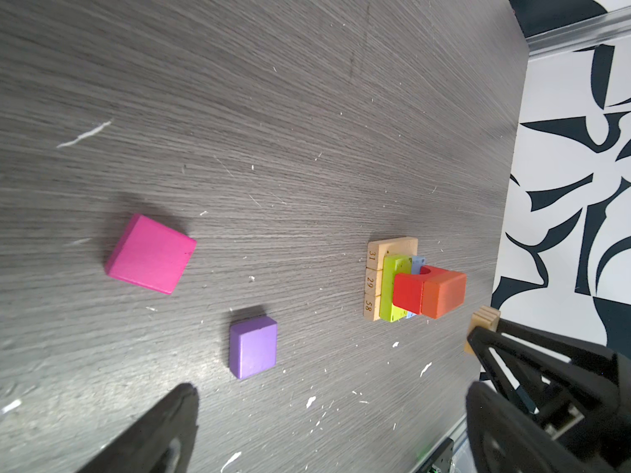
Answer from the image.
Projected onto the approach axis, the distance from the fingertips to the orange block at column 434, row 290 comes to 135 millimeters.
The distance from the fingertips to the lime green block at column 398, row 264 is 194 millimeters.
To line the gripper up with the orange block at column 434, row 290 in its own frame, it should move 93 millimeters right and 57 millimeters down.
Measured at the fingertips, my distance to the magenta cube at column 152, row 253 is 106 millimeters.
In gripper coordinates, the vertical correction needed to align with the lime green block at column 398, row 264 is 55 millimeters down.
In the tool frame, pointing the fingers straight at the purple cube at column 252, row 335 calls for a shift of 48 millimeters left and 47 millimeters down.
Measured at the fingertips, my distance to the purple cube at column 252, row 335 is 102 millimeters.
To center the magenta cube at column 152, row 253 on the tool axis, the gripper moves 85 millimeters left and 21 millimeters up.
